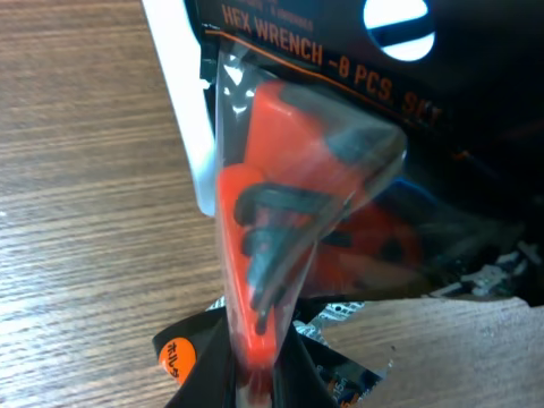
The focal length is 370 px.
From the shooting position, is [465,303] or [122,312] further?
[465,303]

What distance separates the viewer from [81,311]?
0.128 m

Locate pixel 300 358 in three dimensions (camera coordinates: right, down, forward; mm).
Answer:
(5, 29, 69)

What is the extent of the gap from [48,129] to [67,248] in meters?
0.046

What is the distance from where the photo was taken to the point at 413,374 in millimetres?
147

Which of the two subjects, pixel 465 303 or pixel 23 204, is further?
pixel 465 303

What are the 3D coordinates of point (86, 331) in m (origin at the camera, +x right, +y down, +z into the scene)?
(-0.066, 0.045, 0.127)

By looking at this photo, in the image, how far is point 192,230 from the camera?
5.52 inches

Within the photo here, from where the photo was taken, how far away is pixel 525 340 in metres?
0.158

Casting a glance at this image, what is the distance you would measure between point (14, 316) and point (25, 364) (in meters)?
0.017

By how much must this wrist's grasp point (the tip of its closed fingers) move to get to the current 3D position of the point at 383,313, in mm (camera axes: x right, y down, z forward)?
(50, 10, 54)

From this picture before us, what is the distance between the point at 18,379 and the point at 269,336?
10.4 centimetres

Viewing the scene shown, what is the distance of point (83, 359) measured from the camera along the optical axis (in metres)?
0.126

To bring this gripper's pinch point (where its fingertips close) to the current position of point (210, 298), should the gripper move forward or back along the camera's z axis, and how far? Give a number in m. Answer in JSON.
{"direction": "forward", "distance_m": 0.042}

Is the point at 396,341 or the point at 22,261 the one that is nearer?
the point at 22,261

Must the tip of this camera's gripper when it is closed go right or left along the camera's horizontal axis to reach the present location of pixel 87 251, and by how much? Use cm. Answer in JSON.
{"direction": "left", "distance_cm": 6.3}

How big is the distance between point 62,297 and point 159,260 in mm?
36

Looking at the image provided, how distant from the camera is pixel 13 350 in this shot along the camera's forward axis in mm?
122

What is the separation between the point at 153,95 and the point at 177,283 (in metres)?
0.075

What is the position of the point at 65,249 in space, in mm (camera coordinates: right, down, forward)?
(-76, 17, 130)

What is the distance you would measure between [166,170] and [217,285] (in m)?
0.048

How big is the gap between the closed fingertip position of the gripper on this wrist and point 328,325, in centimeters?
5.6

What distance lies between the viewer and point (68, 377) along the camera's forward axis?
124mm

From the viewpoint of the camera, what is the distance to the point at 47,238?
0.130m

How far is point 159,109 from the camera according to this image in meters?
0.146
